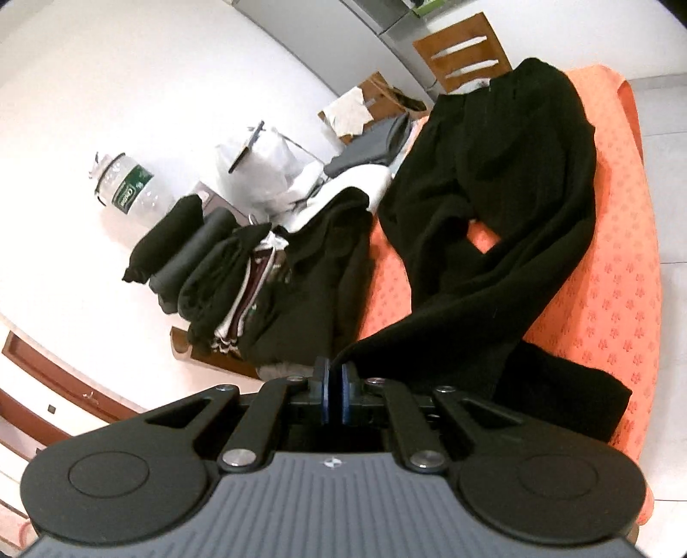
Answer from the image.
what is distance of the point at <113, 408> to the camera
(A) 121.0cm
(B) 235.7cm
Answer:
B
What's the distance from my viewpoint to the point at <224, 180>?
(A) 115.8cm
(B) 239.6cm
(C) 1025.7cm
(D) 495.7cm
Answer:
A
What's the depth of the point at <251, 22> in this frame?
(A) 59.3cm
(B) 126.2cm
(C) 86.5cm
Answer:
B
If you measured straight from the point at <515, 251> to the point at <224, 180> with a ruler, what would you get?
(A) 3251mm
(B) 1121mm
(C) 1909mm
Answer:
B
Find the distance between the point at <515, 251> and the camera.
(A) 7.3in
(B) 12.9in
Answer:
B
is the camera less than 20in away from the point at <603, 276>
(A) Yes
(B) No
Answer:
A
